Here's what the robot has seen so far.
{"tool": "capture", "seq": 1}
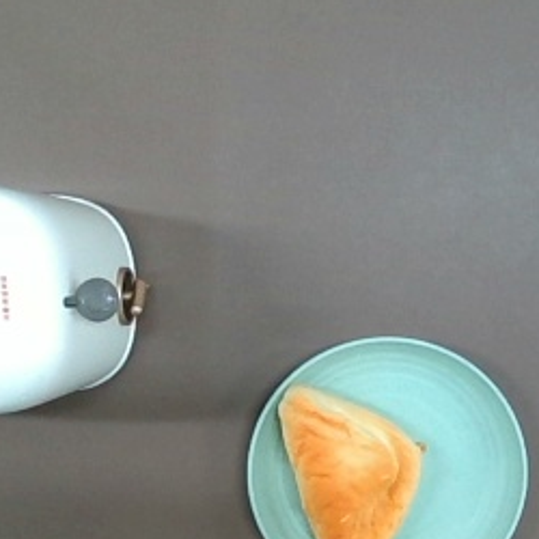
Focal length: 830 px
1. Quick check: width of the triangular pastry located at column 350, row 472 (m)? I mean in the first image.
0.096 m
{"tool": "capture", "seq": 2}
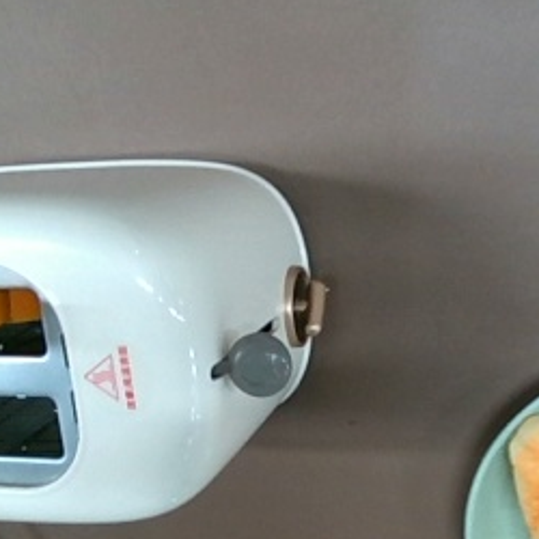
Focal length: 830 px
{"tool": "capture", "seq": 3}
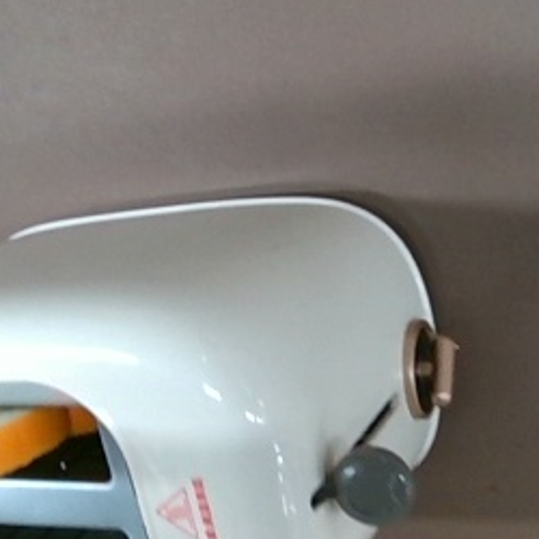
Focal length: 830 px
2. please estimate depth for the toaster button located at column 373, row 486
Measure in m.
0.235 m
